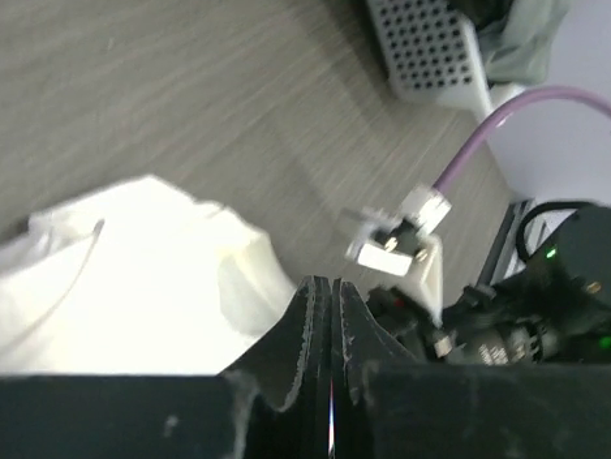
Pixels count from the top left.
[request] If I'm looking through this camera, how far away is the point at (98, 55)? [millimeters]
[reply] It's 300 mm away.
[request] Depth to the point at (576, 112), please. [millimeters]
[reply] Its depth is about 627 mm.
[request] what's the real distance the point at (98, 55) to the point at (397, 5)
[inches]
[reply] Looks like 10.5 in.
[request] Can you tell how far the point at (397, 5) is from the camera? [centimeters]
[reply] It's 44.7 cm away.
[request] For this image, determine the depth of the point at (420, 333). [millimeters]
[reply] 281 mm from the camera.
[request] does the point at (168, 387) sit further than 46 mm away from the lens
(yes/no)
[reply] No.
